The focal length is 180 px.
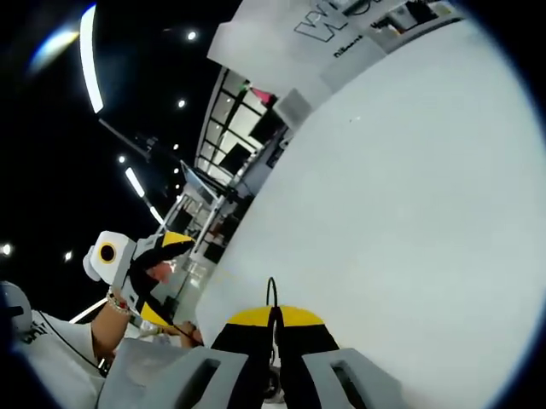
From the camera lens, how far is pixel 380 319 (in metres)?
0.10

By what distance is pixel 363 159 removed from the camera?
24.0 cm

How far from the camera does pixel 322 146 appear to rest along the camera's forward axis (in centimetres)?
43.1

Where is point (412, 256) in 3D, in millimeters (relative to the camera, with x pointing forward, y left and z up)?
(106, -105, -30)

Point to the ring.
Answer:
(270, 293)

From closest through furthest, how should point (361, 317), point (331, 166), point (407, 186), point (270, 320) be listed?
1. point (270, 320)
2. point (361, 317)
3. point (407, 186)
4. point (331, 166)

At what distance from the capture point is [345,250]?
174 millimetres

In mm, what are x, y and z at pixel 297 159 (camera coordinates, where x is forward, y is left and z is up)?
(561, -71, 185)

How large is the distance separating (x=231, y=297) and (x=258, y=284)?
9.8 centimetres

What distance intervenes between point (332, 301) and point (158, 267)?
0.24m

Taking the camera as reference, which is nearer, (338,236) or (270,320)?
(270,320)

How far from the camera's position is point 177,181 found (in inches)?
193.57

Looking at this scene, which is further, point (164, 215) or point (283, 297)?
point (164, 215)

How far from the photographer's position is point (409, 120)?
0.595 ft

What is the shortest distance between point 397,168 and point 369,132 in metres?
0.14

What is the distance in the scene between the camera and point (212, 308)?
0.40m

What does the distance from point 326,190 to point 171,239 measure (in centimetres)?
23.9

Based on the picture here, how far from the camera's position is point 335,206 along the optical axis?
0.775ft
